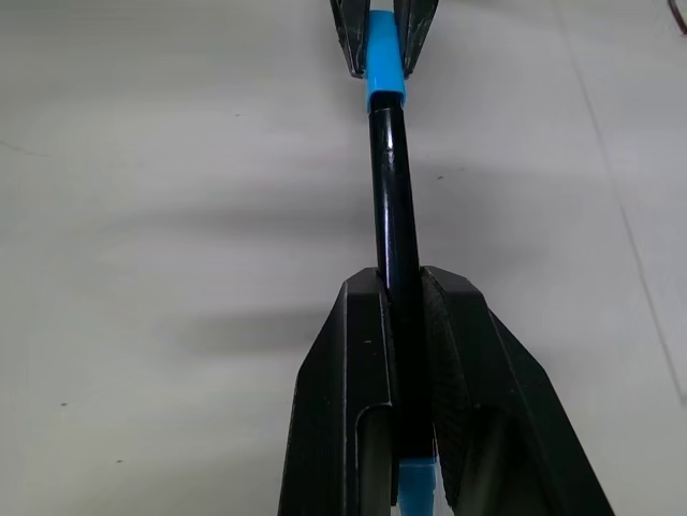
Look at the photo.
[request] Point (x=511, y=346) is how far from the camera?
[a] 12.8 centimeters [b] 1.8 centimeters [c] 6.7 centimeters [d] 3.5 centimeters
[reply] [c] 6.7 centimeters
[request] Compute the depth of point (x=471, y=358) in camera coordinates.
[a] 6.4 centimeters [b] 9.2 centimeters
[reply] [a] 6.4 centimeters
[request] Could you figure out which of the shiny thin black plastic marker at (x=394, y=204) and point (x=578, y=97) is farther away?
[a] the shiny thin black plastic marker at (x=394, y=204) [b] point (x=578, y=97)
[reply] [b] point (x=578, y=97)
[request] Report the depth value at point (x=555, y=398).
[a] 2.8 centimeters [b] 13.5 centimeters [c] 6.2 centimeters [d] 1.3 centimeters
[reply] [c] 6.2 centimeters
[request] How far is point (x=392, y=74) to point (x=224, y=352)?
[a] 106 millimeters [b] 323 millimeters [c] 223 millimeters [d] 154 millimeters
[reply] [a] 106 millimeters
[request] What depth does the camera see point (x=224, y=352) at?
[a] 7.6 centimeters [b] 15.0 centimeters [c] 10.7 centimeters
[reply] [b] 15.0 centimeters
